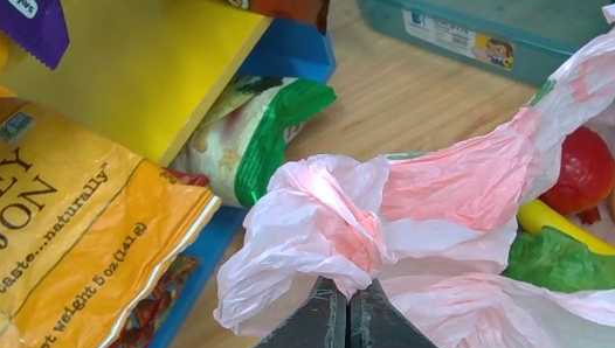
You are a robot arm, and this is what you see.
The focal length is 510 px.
The camera sees pixel column 417, row 166 at a depth of 6.9 in.
Of pixel column 456, row 210 and pixel column 416, row 34, the one farther from the camera is pixel column 416, row 34.
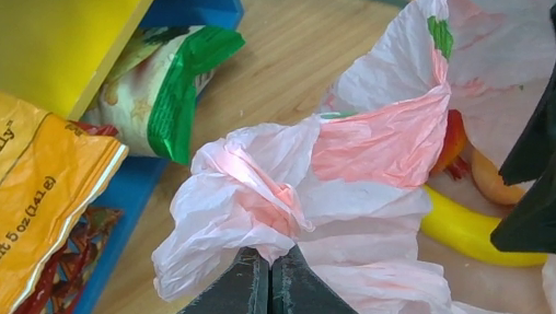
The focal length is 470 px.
The camera sees pixel column 22, row 310 at a depth of 13.3 in.
Of pixel column 161, row 170 and pixel column 220, row 7, the one farther from the camera is pixel column 220, row 7.
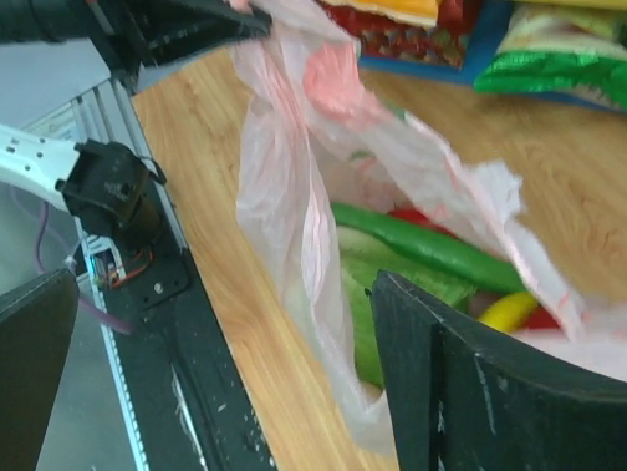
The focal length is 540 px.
The camera sees pixel column 52, row 360 at a depth of 4.9 in.
Of pixel column 101, row 75 and pixel column 340, row 125, the one farther from the camera is pixel column 101, row 75.
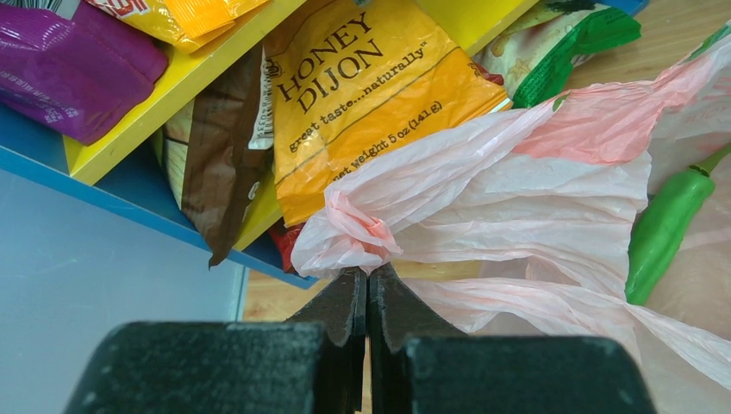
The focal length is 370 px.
The camera sees pixel column 43, row 148 at a depth of 7.9 in.
Of pixel column 605, row 138 and pixel column 134, row 254, the one farther from the camera is pixel column 134, row 254.
